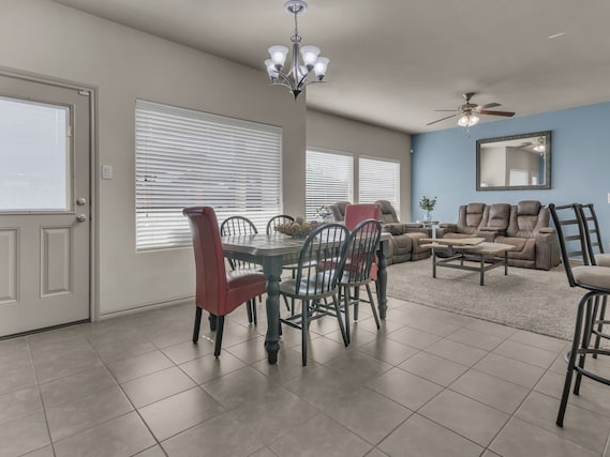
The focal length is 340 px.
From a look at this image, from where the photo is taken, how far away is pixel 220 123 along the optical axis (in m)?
3.88

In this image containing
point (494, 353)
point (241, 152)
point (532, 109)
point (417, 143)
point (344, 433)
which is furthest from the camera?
point (417, 143)

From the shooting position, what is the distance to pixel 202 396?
6.02 ft

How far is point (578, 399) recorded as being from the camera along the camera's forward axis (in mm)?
1711

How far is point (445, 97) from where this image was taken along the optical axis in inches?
202

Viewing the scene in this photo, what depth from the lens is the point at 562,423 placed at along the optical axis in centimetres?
150

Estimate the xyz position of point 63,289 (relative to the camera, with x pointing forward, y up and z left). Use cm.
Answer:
(294, -52, 204)

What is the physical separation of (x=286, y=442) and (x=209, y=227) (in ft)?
4.21

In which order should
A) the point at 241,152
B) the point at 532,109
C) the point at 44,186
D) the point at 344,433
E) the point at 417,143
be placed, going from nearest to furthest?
the point at 344,433 → the point at 44,186 → the point at 241,152 → the point at 532,109 → the point at 417,143

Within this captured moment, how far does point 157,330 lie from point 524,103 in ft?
20.1

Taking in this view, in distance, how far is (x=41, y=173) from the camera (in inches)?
111

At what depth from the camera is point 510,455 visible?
134cm

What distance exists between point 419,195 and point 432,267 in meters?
3.30

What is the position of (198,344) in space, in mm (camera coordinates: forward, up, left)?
(2530, -855, 779)

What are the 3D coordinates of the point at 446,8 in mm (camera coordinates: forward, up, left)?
(2796, 1848, -1188)

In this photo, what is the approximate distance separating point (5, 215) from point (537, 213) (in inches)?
276

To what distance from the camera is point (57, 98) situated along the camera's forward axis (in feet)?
9.41

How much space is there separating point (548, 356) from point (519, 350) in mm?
167

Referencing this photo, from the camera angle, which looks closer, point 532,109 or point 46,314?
point 46,314

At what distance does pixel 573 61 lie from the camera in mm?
3769

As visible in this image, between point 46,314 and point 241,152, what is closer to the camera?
point 46,314

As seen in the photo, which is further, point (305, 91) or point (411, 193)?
point (411, 193)

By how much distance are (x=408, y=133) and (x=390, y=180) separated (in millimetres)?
1232
